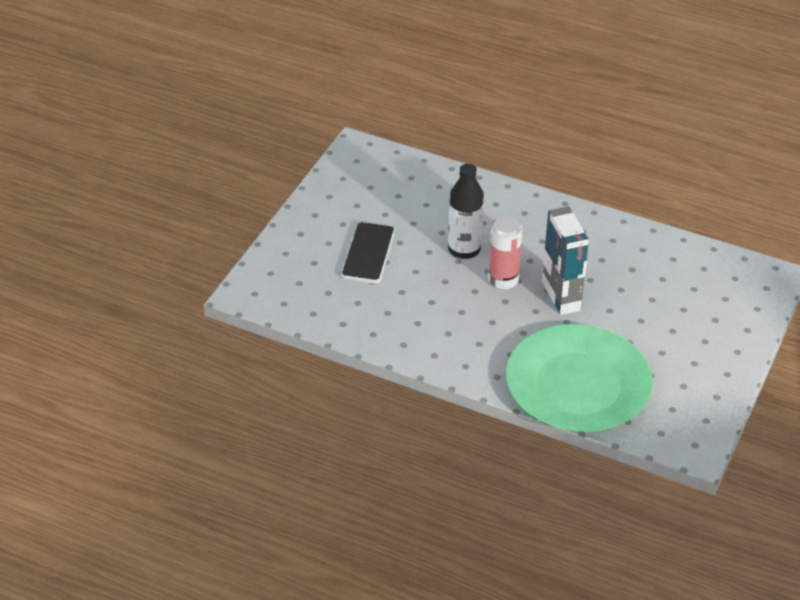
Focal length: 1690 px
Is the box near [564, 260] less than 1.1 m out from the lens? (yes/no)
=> No
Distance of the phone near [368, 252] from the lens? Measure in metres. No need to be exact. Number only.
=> 3.0
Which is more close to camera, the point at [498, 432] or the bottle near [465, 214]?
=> bottle near [465, 214]
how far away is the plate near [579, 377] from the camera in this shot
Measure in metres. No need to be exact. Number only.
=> 2.8
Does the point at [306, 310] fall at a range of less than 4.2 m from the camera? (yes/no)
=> Yes
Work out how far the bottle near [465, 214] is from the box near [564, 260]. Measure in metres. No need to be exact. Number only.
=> 0.2
